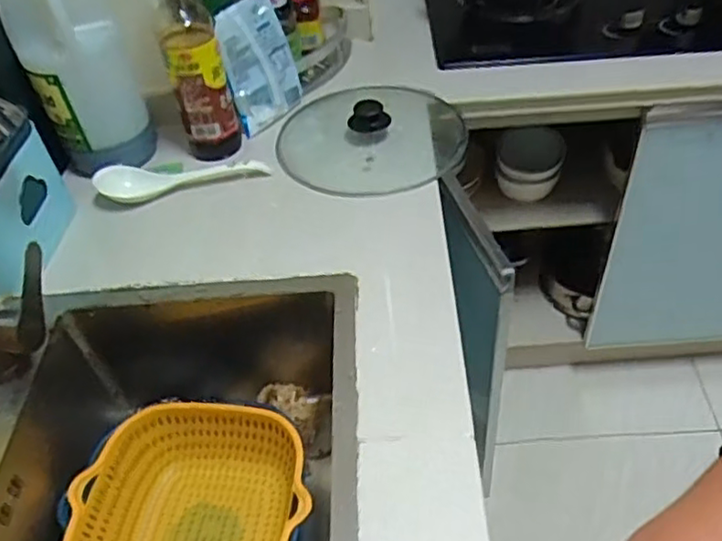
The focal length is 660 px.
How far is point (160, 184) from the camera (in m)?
0.83
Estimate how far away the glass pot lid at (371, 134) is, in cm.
91.5
